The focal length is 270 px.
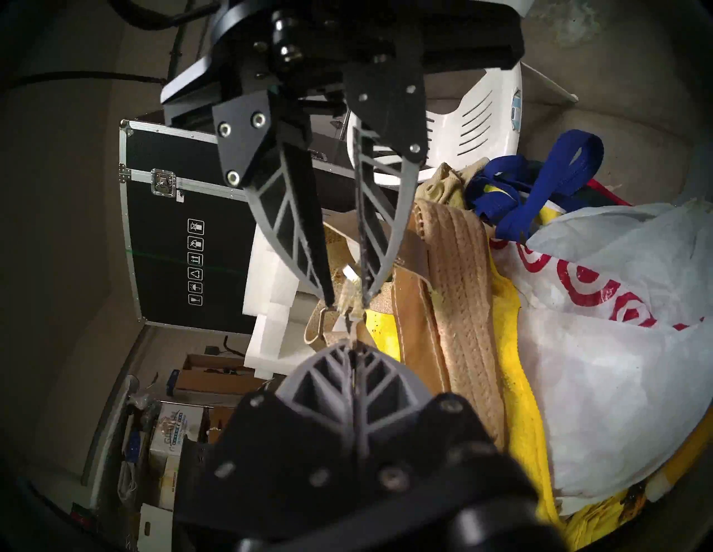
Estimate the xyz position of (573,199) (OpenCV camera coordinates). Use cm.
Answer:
(18.0, -6.2, 20.1)

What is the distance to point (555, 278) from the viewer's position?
166 mm

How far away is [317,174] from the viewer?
42.01 inches

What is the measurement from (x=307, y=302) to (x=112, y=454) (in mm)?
1798

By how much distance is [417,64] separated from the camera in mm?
84

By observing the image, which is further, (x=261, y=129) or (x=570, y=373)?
(x=570, y=373)

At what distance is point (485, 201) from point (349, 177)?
0.906m

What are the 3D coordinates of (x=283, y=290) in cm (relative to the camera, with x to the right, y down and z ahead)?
(-26.0, 6.1, 96.3)

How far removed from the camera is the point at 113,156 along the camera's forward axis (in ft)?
7.546

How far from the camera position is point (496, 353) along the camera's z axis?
158mm

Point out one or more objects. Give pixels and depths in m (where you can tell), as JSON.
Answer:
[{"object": "limp yellow cloth", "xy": [513, 370], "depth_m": 0.156}, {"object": "thin gold ankle strap", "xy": [321, 327]}, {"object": "blue webbing handle", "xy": [548, 177], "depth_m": 0.187}]

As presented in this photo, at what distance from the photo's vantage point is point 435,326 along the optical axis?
166 mm

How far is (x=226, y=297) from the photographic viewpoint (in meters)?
1.319

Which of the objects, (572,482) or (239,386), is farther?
(239,386)

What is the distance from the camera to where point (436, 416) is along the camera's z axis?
0.072 m

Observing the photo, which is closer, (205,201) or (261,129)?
(261,129)

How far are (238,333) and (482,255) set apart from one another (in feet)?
5.024

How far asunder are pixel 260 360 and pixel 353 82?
46.21 inches
